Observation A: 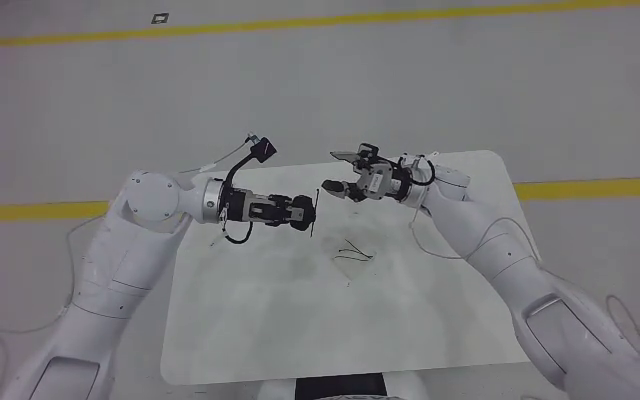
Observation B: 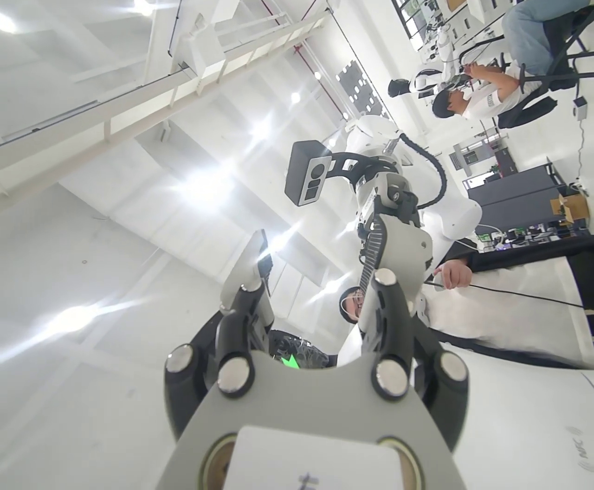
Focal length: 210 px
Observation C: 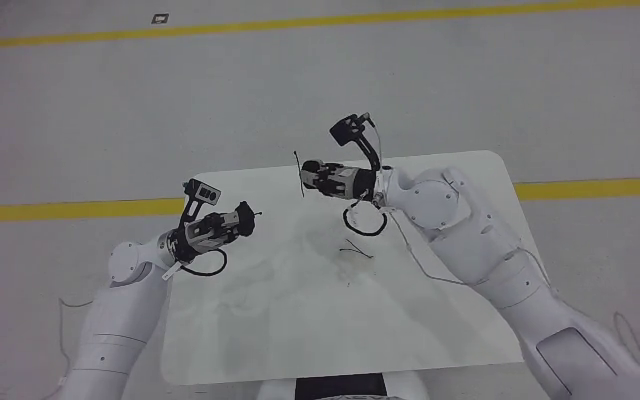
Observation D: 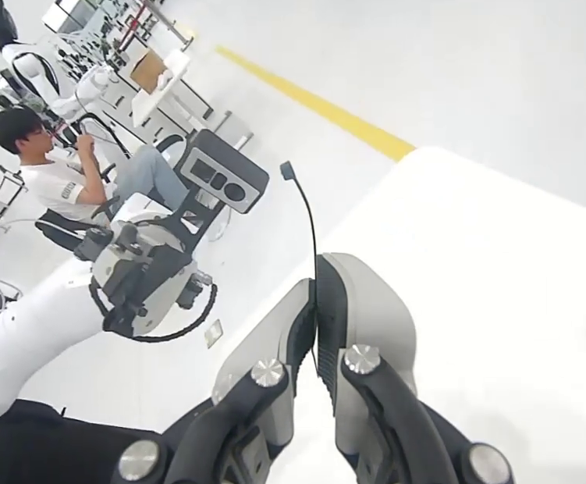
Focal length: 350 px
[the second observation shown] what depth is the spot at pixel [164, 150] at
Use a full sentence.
Along the camera's viewing axis, the spot at pixel [164, 150] is 5.07 meters out.
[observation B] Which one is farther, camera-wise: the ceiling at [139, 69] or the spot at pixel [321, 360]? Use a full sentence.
Of the two, the ceiling at [139, 69] and the spot at pixel [321, 360], the farther is the ceiling at [139, 69].
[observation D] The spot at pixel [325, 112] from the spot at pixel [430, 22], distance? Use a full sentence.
Going straight from the spot at pixel [325, 112] to the spot at pixel [430, 22] covers 0.74 meters.
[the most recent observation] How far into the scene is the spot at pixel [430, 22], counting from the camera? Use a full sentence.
The spot at pixel [430, 22] is at a depth of 2.04 meters.
